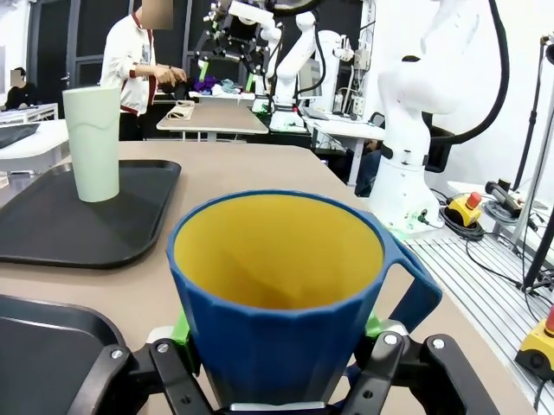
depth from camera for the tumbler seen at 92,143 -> Approximately 0.362 m.
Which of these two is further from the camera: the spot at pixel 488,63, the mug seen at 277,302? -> The more distant is the spot at pixel 488,63.
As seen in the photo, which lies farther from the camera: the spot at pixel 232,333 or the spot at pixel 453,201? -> Farther: the spot at pixel 453,201
